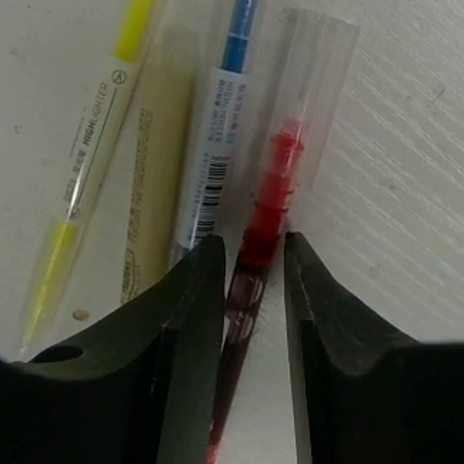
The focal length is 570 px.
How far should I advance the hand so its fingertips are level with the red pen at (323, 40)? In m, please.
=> 0.028 meters
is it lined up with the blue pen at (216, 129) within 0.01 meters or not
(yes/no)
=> no
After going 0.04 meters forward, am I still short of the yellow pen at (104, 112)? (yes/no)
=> no
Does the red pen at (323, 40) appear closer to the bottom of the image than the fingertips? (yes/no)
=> no
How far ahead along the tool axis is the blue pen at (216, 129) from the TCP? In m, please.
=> 0.019 meters
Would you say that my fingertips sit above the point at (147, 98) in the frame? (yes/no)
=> no
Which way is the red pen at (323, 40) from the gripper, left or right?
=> right
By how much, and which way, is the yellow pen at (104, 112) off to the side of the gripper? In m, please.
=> left by 0.039 meters
